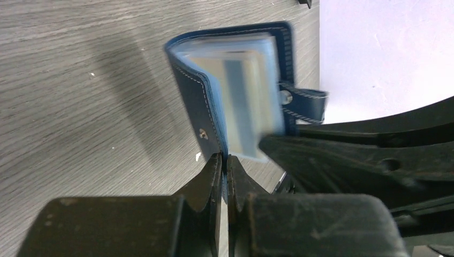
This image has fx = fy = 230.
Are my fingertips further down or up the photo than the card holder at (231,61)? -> Down.
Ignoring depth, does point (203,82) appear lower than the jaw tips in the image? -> No.
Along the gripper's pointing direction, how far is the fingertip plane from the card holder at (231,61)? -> 0.035 meters.
